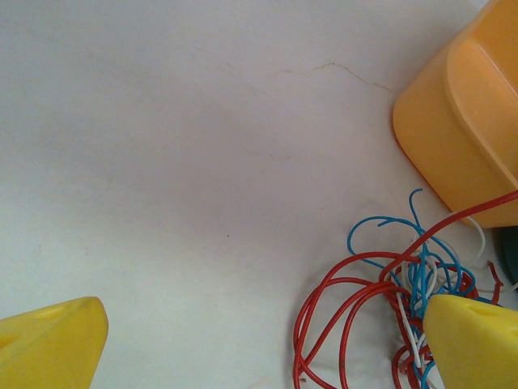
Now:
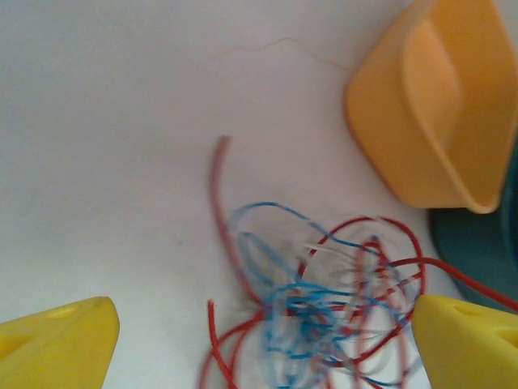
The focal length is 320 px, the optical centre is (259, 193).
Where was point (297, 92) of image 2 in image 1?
[342, 110]
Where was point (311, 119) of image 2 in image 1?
[357, 134]
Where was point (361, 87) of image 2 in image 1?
[406, 103]
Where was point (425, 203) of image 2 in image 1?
[486, 220]
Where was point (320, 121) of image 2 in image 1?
[366, 136]
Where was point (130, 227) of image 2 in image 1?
[186, 217]
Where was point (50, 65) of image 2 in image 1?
[132, 83]
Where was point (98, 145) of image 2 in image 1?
[164, 146]
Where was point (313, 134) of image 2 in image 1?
[359, 148]
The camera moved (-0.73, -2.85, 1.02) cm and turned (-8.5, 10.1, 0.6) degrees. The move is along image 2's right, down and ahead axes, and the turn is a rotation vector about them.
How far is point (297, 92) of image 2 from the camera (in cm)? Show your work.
Match in image 1: (342, 110)
Lens distortion: small
Corrected for the turn = (342, 110) rotated by (8.5, -10.1, -0.6) degrees = (285, 60)
Disparity in y = 60 - 92 = -32 px
Pixels from centre = 60 - 193 = -133 px
Depth = (focal length * move down - pixels from centre * move ahead) / disparity = (320 * (-2.85) - (-133) * 1.02) / (-32) = (-912 - (-135.66)) / (-32) = -776.34 / (-32) = 24.3 cm
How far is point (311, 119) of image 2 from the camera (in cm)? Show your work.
Match in image 1: (357, 134)
Lens distortion: small
Corrected for the turn = (357, 134) rotated by (8.5, -10.1, -0.6) degrees = (299, 86)
Disparity in y = 86 - 119 = -33 px
Pixels from centre = 86 - 193 = -107 px
Depth = (focal length * move down - pixels from centre * move ahead) / disparity = (320 * (-2.85) - (-107) * 1.02) / (-33) = (-912 - (-109.14)) / (-33) = -802.86 / (-33) = 24.3 cm
